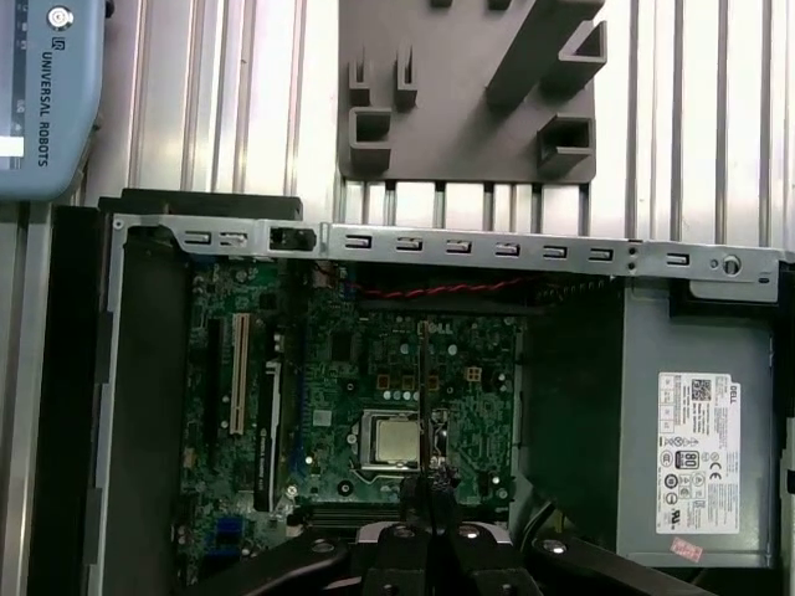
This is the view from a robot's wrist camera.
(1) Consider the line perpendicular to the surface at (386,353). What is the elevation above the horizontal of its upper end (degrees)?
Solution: 88 deg
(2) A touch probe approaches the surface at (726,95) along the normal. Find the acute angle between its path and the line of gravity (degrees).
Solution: 0 deg
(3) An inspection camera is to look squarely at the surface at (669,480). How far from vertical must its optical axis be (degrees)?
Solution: 2 deg
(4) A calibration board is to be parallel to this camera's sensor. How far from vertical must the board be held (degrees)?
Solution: 85 deg
